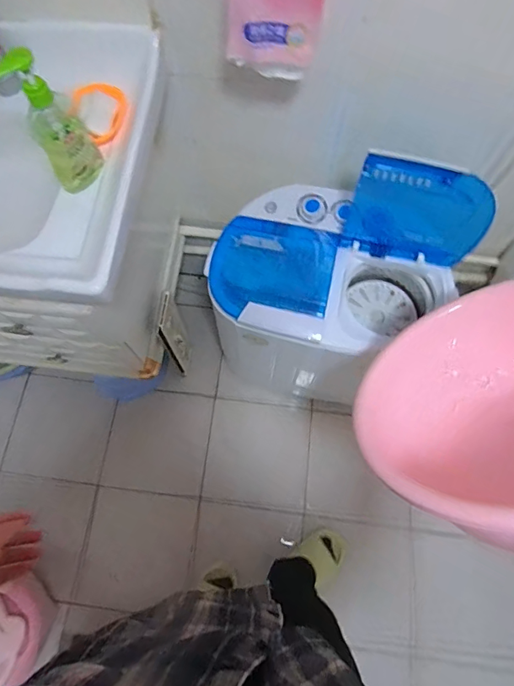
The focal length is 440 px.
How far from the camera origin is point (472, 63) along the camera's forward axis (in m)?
0.81

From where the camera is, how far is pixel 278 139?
37.02 inches

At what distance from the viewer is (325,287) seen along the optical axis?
3.032 feet

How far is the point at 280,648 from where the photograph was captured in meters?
0.37

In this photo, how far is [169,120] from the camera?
89.5 centimetres

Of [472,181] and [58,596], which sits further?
[58,596]

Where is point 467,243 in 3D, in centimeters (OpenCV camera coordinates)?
(42.7, -20.3, 89.4)

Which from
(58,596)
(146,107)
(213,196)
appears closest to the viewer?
(146,107)

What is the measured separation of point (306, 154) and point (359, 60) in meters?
0.21

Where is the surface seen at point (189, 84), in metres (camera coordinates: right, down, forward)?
(-0.127, -0.488, 0.814)

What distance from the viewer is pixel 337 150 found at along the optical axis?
92.9 centimetres

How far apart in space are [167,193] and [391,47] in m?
0.57

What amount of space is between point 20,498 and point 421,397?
1.20 metres

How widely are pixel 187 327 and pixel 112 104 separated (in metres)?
0.77

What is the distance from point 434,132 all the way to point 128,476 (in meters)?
1.23

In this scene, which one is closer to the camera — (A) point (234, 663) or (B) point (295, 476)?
(A) point (234, 663)

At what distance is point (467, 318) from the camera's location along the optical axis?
2.631 ft

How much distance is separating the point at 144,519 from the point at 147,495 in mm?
66

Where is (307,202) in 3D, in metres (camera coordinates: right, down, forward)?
(0.111, -0.310, 0.964)

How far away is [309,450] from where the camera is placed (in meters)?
1.39

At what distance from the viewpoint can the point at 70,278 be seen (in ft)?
1.96

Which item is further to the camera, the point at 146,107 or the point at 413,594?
the point at 413,594

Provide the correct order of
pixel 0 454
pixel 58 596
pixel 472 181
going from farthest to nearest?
pixel 0 454, pixel 58 596, pixel 472 181
